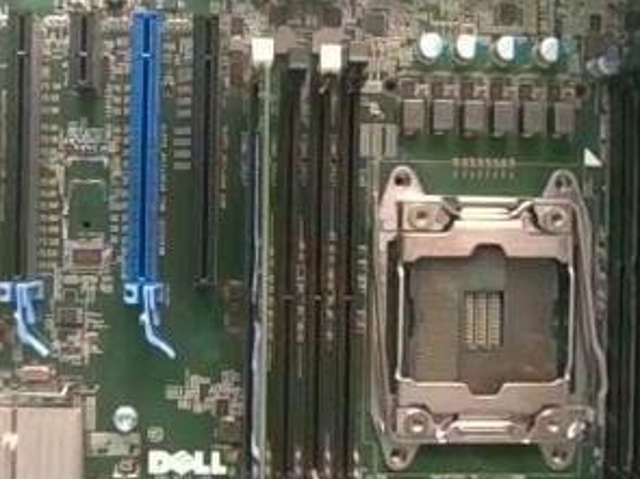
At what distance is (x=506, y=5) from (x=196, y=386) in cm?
17.2

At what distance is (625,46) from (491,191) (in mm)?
71

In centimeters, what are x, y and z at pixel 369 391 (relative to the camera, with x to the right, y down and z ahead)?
(1.7, 5.2, 29.6)

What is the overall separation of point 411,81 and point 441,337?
0.089 metres

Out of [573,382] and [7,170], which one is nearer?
[7,170]

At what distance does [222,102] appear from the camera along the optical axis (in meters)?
0.292

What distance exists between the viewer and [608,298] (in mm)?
309

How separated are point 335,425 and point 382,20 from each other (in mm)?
141

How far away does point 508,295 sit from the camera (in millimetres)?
302

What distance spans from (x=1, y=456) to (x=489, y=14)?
0.742ft

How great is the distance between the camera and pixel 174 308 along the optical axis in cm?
29.1

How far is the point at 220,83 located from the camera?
0.958 ft

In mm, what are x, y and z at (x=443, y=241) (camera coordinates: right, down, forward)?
(41, 1, 295)

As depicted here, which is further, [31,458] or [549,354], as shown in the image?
[549,354]

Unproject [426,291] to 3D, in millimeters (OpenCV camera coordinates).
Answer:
(36, 18, 298)

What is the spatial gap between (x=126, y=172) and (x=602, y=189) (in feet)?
0.546

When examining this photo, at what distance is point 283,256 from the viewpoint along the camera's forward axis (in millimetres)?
293

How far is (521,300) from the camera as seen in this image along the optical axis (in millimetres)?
303

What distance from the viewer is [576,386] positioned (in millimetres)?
305

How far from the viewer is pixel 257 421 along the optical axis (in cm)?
28.8
